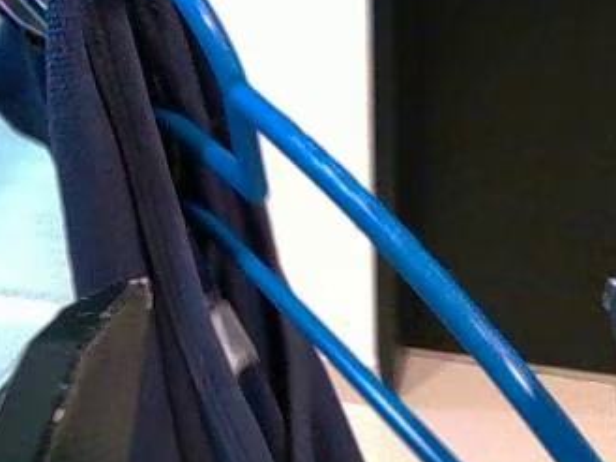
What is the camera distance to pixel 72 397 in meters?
0.082

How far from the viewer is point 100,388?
0.295 ft

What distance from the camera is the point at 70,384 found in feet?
0.274

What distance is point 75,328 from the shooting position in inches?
3.69
